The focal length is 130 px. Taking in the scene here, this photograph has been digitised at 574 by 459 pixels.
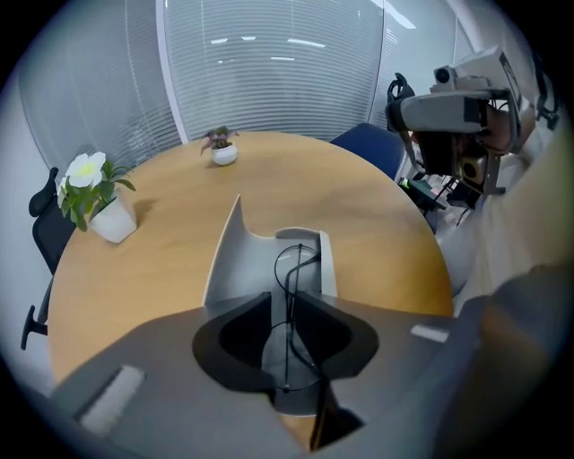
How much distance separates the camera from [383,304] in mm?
111

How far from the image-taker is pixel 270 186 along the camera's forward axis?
236mm

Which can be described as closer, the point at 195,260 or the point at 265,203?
the point at 195,260

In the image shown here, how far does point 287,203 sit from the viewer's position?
0.677 feet

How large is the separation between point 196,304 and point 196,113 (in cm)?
76.2

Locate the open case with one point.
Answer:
[228, 261]

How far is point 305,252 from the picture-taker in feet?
0.49

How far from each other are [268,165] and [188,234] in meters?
0.22

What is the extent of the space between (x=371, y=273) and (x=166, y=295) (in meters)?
0.23

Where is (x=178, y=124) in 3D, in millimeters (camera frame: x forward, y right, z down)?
(433, -486, -474)

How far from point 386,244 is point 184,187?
1.222 feet

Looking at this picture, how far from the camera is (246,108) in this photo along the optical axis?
516 millimetres

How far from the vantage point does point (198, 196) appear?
0.22 meters

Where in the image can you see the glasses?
(290, 268)

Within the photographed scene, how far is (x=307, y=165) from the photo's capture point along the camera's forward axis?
0.968 feet

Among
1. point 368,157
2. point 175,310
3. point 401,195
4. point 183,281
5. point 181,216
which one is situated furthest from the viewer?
point 368,157

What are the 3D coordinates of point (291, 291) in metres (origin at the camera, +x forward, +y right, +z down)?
(0.125, 0.007, 0.064)

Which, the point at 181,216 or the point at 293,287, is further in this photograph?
the point at 181,216

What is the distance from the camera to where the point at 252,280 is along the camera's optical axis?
0.13 metres
